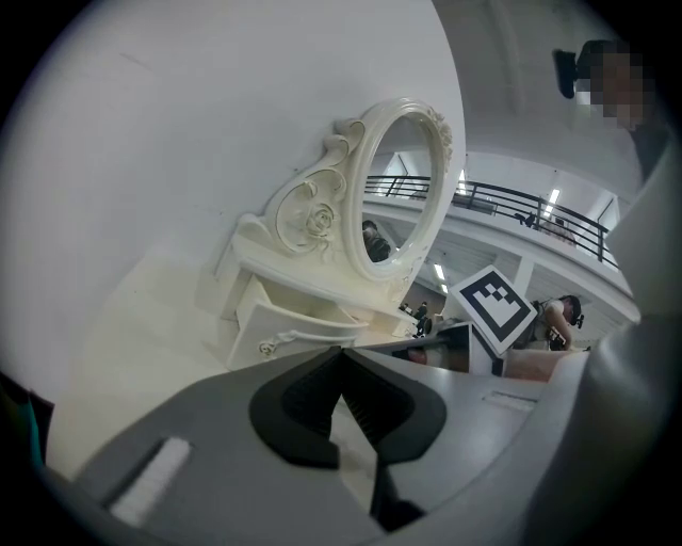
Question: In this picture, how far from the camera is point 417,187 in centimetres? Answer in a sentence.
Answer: From where the picture was taken, point 417,187 is about 334 centimeters away.

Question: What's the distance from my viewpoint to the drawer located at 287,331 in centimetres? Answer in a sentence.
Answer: The distance between the camera and the drawer located at 287,331 comes out to 13 centimeters.

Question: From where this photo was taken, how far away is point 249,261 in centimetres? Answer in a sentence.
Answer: Seen from the camera, point 249,261 lies at a depth of 15 centimeters.

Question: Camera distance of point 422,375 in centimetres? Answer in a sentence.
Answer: In camera coordinates, point 422,375 has a depth of 7 centimeters.

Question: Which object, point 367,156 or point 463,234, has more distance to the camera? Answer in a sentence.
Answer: Between point 367,156 and point 463,234, the greater distance from the camera belongs to point 463,234.

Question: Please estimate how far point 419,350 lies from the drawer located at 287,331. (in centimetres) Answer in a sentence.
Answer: distance from point 419,350 to the drawer located at 287,331 is roughly 11 centimeters

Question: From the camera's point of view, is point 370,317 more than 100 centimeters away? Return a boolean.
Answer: false

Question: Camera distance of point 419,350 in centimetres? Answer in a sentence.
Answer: From the lens, point 419,350 is about 11 centimeters away.

